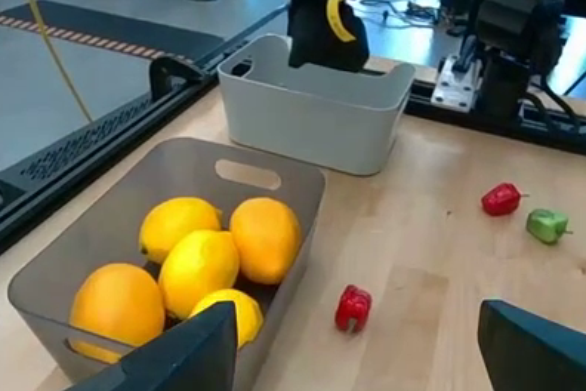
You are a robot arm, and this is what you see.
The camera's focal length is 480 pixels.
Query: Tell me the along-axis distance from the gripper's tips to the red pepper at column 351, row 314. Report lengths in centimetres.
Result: approximately 21.1 centimetres
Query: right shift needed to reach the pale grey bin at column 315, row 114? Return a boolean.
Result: false
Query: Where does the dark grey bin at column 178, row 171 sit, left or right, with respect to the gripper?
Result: left
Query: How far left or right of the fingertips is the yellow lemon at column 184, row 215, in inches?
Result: left: 4.3 inches
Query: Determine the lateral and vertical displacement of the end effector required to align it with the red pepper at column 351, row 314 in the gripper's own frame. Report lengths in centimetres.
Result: right: 1.5 centimetres, down: 10.7 centimetres
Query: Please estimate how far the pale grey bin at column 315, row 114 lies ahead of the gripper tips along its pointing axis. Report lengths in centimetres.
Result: approximately 39.2 centimetres
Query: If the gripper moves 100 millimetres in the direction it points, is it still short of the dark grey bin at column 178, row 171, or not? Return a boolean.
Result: true
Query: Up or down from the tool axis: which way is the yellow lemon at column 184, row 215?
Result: down
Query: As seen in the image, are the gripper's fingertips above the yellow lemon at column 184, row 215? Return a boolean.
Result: false
